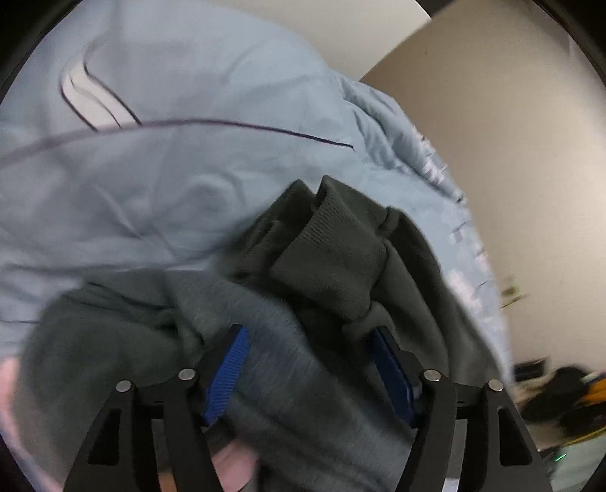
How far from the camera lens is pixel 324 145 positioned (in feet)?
0.57

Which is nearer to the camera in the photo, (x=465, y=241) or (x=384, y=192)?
(x=384, y=192)

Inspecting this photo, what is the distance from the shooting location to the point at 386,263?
123mm

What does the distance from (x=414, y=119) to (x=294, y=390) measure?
2.30 metres

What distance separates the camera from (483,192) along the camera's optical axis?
1.36 m

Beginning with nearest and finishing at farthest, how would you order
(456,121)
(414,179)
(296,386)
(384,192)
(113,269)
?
(296,386) → (113,269) → (384,192) → (414,179) → (456,121)

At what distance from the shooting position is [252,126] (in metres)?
0.14

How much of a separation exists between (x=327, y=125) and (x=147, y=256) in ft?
0.57

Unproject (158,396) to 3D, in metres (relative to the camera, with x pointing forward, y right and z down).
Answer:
(0.059, -0.052, 0.047)

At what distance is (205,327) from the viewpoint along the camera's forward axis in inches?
4.33

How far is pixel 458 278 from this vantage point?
1.720 feet

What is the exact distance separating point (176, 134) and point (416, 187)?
0.58m

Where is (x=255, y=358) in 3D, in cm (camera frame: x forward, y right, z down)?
(10.6, -2.5, 4.6)

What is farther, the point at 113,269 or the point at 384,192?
the point at 384,192

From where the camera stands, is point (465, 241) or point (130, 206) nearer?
point (130, 206)

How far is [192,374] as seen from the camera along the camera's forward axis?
0.227 feet

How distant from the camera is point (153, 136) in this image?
0.11m

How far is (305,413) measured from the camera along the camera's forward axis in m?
0.09

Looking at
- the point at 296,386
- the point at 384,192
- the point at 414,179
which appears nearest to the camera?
the point at 296,386

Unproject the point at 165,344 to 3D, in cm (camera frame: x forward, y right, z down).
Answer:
(11.0, -8.1, 4.6)

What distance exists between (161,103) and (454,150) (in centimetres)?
207.0

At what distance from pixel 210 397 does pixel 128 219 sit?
0.14m
